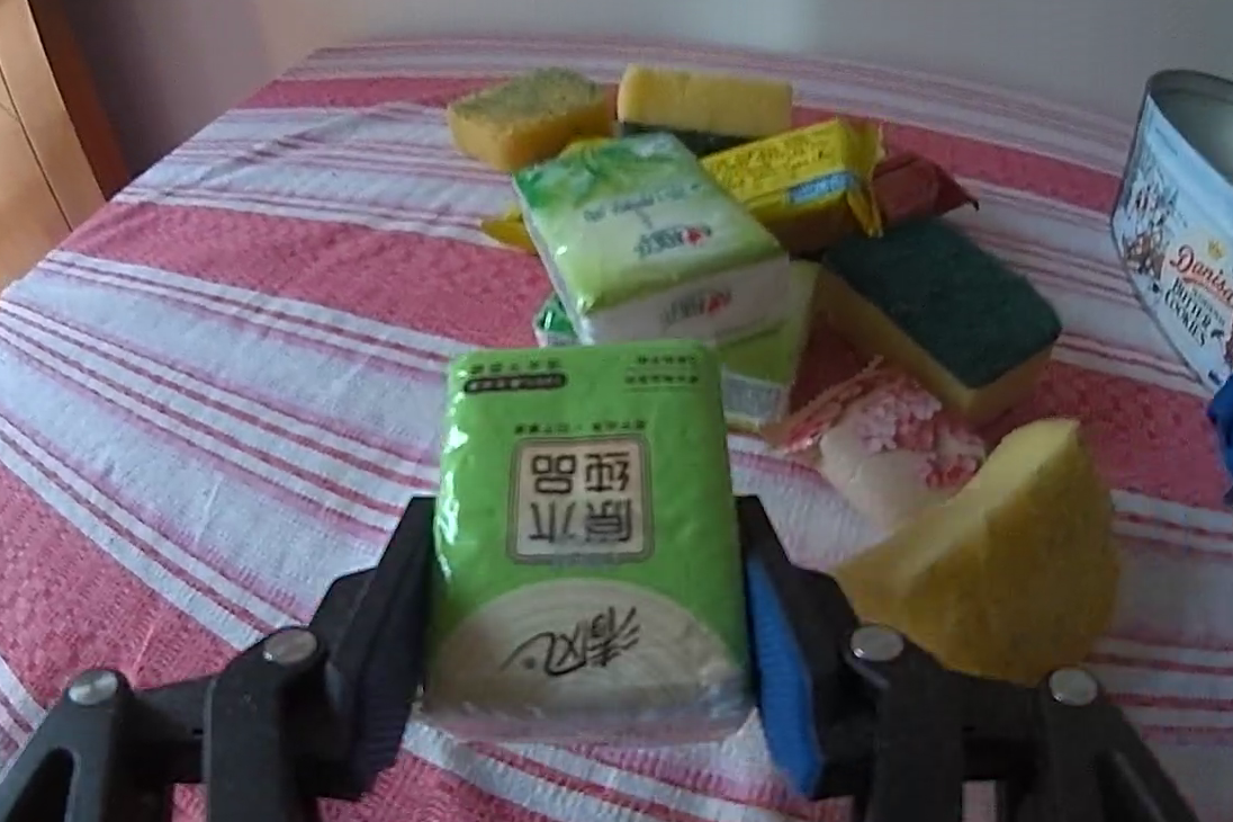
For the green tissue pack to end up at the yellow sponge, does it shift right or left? Right
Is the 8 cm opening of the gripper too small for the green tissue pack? No
